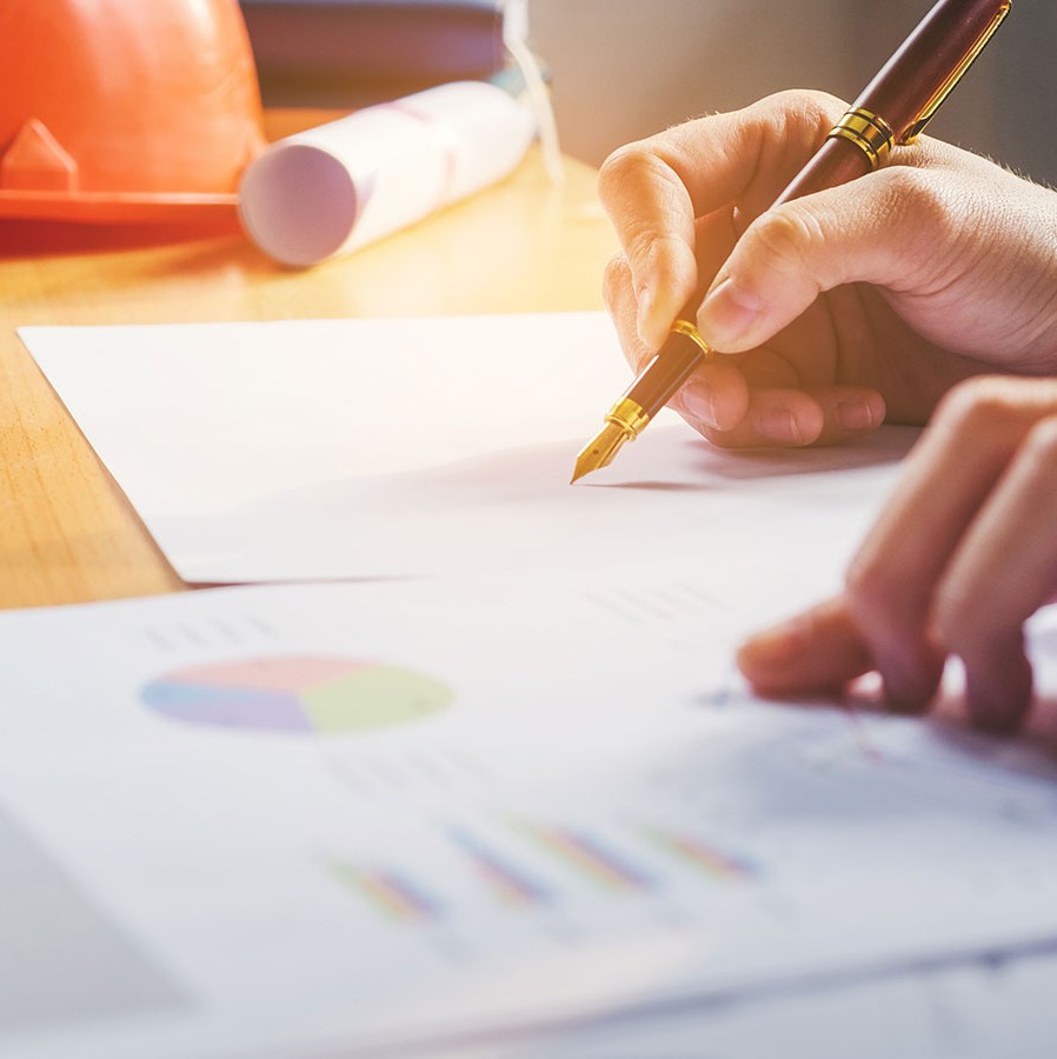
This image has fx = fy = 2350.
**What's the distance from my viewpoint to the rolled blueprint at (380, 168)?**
~41.3 in

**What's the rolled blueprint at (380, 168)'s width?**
~2.2 in

